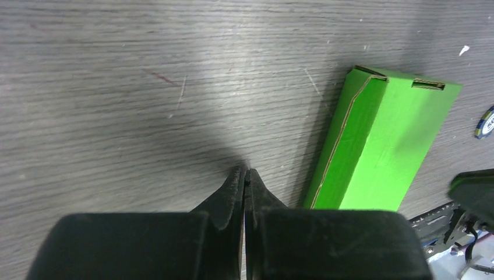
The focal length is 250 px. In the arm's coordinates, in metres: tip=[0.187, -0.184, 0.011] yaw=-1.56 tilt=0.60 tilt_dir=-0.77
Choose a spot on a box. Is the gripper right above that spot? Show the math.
Box: pixel (395, 104)
Going straight down, the gripper lands at: (241, 170)
Error right in the picture ≈ 0.082 m
Error up in the picture ≈ 0.039 m
Picture right, in the arm's axes = (cos(yaw), sin(yaw)) = (cos(-1.56), sin(-1.56)) = (0.011, -1.000)
Picture up, in the arm's axes = (-sin(yaw), cos(yaw)) = (1.000, 0.011)
Move = error right · picture right + error up · picture up = 0.082 · (0.011, -1.000) + 0.039 · (1.000, 0.011) = (0.040, -0.082) m
Goal = tip + move = (0.187, -0.184) + (0.040, -0.082) = (0.227, -0.266) m
Length of the move = √(0.040² + (-0.082)²) = 0.091 m
Lined up (within 0.02 m)? 0.091 ≥ 0.02, so no
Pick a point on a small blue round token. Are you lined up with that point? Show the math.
Small blue round token: pixel (484, 128)
Going straight down, the gripper lands at: (241, 170)
Error right in the picture ≈ 0.279 m
Error up in the picture ≈ -0.021 m (measured parallel to the ground, though from here the point appears above the landing spot)
Picture right, in the arm's axes = (cos(yaw), sin(yaw)) = (cos(-1.56), sin(-1.56)) = (0.011, -1.000)
Picture up, in the arm's axes = (-sin(yaw), cos(yaw)) = (1.000, 0.011)
Move = error right · picture right + error up · picture up = 0.279 · (0.011, -1.000) + (-0.021) · (1.000, 0.011) = (-0.018, -0.279) m
Goal = tip + move = (0.187, -0.184) + (-0.018, -0.279) = (0.169, -0.463) m
Length of the move = √((-0.018)² + (-0.279)²) = 0.280 m
Lined up (within 0.02 m)? 0.280 ≥ 0.02, so no
